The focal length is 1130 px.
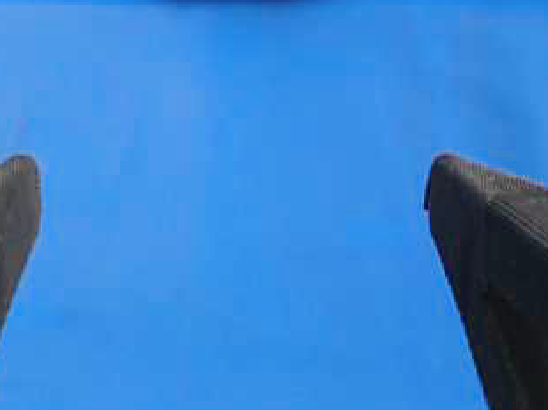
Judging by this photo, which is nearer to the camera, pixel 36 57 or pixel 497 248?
pixel 497 248

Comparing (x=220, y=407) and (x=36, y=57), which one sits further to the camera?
(x=36, y=57)

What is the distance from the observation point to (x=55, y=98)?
572 millimetres

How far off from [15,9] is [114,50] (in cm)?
6.6

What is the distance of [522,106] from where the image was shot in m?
0.585

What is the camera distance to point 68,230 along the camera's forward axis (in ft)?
1.694

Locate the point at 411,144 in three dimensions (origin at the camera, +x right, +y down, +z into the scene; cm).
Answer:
(6.8, -3.0, 56.3)

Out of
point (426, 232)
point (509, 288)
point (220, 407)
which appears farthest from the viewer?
point (426, 232)

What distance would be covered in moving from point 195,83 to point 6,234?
17.23 inches

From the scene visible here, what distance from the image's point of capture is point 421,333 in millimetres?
489

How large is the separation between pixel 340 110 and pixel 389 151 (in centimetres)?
3.6

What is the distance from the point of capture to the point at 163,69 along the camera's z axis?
588 mm

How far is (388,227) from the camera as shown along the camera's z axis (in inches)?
20.78

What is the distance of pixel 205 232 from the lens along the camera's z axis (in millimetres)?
520

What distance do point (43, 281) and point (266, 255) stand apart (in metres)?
0.100

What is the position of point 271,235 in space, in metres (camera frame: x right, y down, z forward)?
(-0.001, 0.014, 0.520)

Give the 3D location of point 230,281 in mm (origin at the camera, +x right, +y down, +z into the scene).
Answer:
(-19, 34, 501)

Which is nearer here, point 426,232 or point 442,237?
point 442,237

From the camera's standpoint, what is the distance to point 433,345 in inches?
19.10

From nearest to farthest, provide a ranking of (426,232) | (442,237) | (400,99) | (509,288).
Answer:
(509,288) → (442,237) → (426,232) → (400,99)

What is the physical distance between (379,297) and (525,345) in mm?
362

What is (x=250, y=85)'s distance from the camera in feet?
1.917
